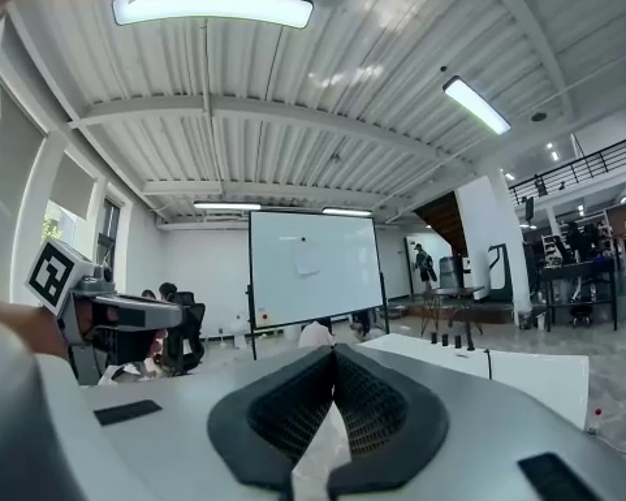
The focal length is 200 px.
Prompt: Tell me the distance between the camera and point 211,139.
A. 3.98 metres
B. 8.46 metres
C. 1.87 metres
D. 17.98 metres
Response: C

Prompt: Estimate the true distance between point 384,115 and point 393,190.
A. 4.03 metres
B. 2.31 metres
Response: B

Prompt: How much distance separates the camera from point 379,216?
A. 8.73 metres
B. 4.99 metres
Response: B

Prompt: Not the pixel distance, the real one: how far is point 211,139 from point 258,216?
A. 0.67 metres
B. 1.20 metres
Response: B

Prompt: How far from the camera would you say point 258,216 is?
A. 0.77 metres
B. 5.87 metres
C. 1.51 metres
D. 2.98 metres
Response: C

